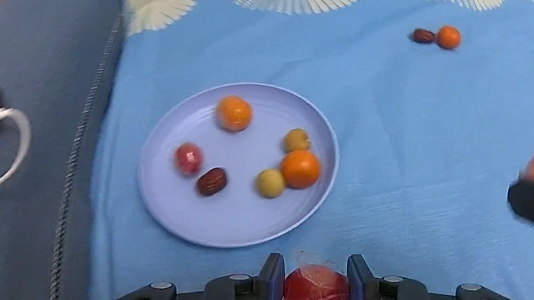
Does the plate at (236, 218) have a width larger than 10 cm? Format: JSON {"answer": true}
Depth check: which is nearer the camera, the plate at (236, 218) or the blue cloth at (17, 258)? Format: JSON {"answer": "blue cloth"}
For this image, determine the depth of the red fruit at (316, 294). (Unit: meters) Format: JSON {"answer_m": 0.129}
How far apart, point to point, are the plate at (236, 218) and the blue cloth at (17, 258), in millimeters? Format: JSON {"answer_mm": 205}
